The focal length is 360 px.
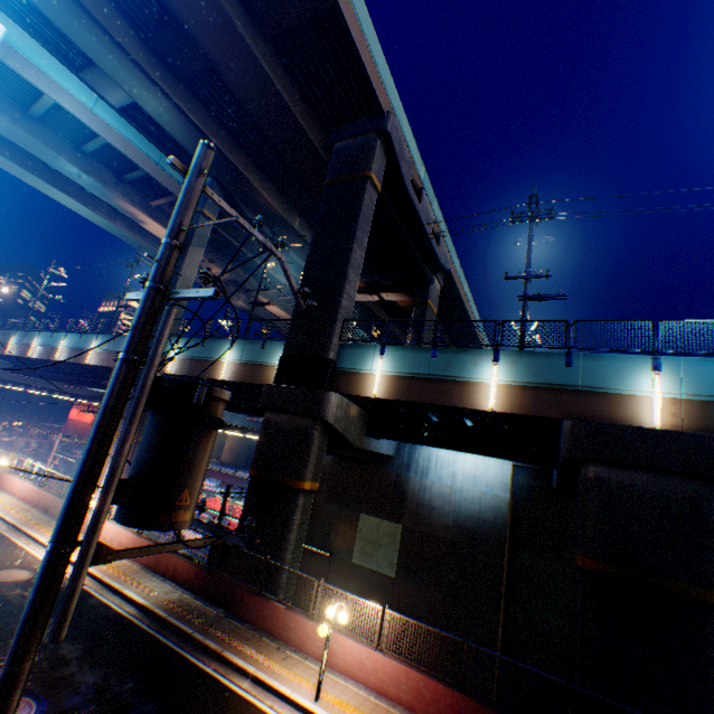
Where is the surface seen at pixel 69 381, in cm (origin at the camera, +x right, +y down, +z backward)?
(-2829, 235, -3527)

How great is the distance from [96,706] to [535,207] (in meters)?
22.6

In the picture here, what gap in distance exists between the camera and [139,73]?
19.7 m

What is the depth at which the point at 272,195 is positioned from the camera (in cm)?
2862

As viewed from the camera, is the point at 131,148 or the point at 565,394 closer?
the point at 565,394

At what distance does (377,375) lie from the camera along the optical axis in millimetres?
16579

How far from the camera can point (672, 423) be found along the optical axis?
455 inches

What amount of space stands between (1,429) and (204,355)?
42057 mm

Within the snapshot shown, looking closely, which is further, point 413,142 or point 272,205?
point 272,205

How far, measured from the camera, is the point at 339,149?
71.7ft

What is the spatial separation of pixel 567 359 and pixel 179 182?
107 feet

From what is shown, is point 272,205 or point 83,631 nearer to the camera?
point 83,631

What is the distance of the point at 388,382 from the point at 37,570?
16.3m

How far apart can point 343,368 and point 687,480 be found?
13.0 meters

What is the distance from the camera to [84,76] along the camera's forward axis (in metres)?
22.3

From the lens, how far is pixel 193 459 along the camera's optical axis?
4.02 m

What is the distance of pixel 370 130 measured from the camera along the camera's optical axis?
828 inches

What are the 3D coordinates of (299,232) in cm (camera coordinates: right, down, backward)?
(-514, -1112, -3185)

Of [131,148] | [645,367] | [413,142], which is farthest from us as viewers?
[131,148]

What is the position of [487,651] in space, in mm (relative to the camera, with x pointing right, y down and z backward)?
(3601, 8146, -9903)

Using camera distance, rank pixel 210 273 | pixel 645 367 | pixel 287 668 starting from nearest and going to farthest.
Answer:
pixel 210 273
pixel 287 668
pixel 645 367

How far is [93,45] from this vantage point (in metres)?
18.6

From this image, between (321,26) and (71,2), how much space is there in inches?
463
